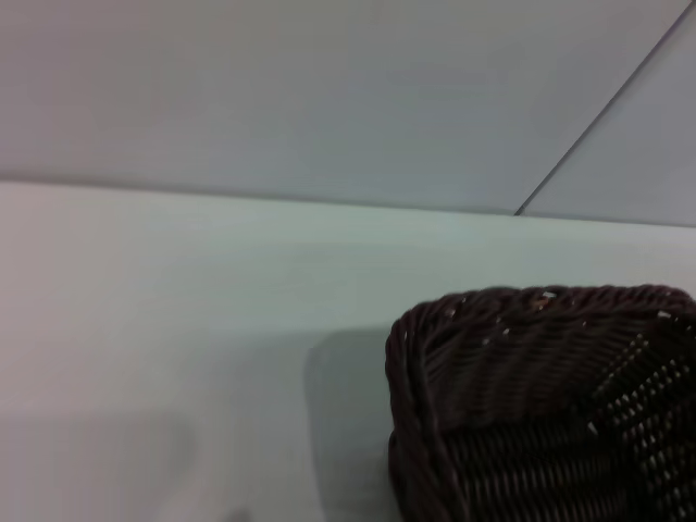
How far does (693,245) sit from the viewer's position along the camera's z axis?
639 mm

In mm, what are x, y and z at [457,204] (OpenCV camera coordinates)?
(97, -49, 550)

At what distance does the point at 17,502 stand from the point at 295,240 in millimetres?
240

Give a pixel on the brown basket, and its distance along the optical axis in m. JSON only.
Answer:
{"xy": [543, 402], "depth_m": 0.444}

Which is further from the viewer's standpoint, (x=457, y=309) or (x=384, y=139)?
(x=384, y=139)

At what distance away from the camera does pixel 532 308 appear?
0.357 m

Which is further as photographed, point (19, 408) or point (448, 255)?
point (448, 255)

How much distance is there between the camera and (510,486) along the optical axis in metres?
0.407

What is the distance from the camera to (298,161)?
1.559 feet

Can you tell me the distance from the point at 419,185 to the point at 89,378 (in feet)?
0.914

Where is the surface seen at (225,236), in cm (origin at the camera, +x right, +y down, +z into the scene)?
(-8.2, -1.9, 47.0)

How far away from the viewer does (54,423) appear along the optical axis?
1.198 feet

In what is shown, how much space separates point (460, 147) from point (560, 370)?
0.178 metres

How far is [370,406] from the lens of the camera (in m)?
0.421

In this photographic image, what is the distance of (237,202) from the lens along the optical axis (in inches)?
19.39

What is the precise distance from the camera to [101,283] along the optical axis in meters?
0.425

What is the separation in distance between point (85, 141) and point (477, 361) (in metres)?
0.285
